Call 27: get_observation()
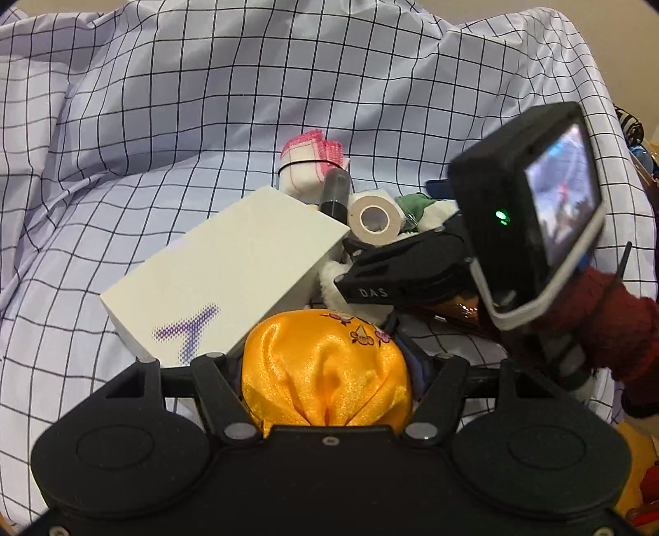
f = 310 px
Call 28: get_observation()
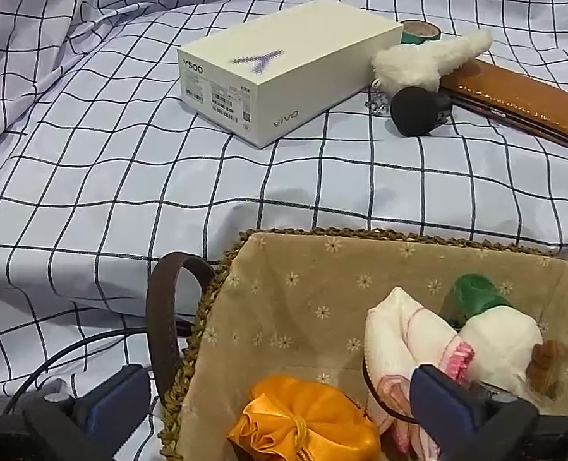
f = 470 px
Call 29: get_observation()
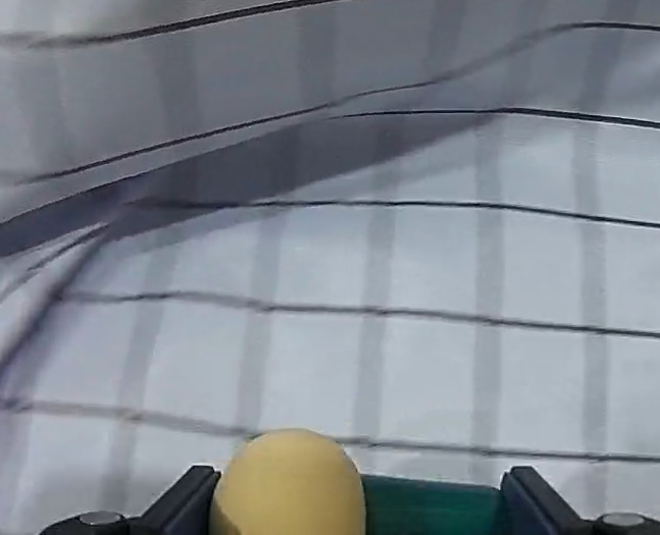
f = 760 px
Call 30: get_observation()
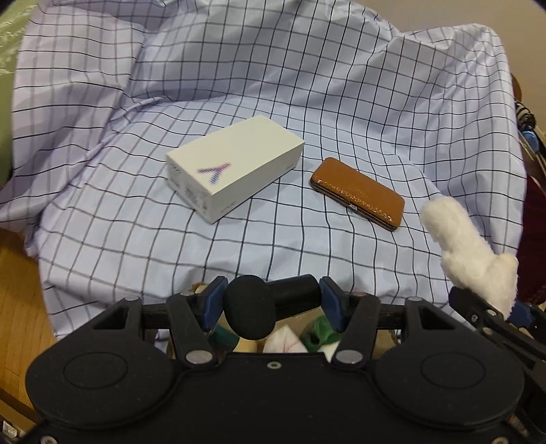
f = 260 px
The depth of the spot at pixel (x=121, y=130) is 36 centimetres.
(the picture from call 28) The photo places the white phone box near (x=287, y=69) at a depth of 31 centimetres.
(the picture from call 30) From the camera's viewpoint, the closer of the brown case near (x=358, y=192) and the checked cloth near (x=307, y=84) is the brown case.
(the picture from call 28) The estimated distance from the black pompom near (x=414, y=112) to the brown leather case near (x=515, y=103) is 10 centimetres.
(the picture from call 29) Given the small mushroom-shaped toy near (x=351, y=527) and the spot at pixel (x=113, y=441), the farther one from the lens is the spot at pixel (x=113, y=441).
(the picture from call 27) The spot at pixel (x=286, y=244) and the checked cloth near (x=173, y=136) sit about 24 centimetres from each other.
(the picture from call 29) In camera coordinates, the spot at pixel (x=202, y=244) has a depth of 24 centimetres.
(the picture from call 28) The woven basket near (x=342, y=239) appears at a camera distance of 28 centimetres.
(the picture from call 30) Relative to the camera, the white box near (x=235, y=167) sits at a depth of 29 centimetres.
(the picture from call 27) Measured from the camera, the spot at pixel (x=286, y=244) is 22 centimetres away.
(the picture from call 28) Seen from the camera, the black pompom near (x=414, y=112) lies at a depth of 33 centimetres.
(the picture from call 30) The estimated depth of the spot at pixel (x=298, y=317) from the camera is 28 centimetres.
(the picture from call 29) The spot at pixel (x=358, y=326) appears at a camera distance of 22 centimetres.
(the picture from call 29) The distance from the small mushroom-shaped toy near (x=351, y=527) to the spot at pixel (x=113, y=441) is 10 centimetres.
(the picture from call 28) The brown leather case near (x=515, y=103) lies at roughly 35 centimetres from the camera.
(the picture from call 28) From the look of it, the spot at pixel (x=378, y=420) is 24 centimetres from the camera.
